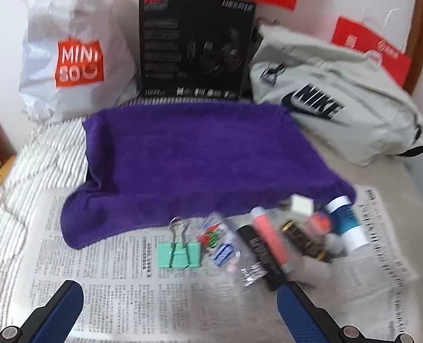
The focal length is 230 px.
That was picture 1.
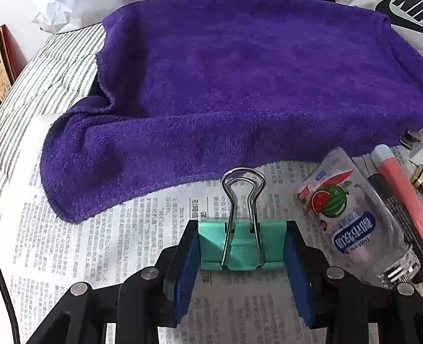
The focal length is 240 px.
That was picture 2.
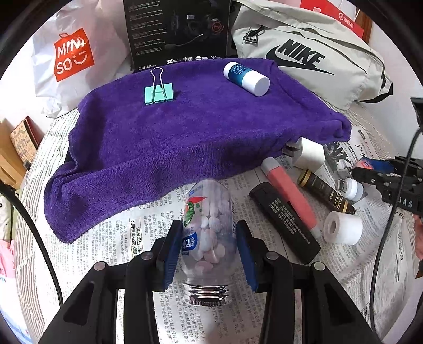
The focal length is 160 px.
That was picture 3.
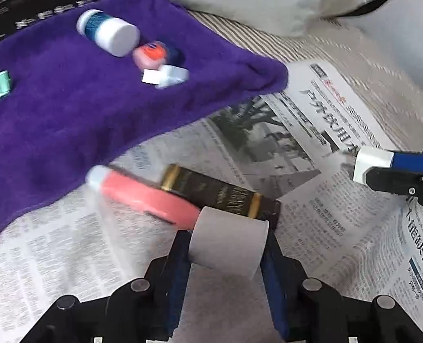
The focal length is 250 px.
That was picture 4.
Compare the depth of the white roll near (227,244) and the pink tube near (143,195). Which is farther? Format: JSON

{"answer": "pink tube"}

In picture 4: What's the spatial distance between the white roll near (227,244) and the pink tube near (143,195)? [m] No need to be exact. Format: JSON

{"answer_m": 0.07}

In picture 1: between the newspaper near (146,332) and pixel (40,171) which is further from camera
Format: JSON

{"answer": "pixel (40,171)"}

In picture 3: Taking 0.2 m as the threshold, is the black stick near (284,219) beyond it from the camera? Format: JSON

{"answer": false}

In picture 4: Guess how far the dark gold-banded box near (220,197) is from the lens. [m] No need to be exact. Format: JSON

{"answer_m": 0.15}

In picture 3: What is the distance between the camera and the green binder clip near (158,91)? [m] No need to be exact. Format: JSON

{"answer_m": 0.20}

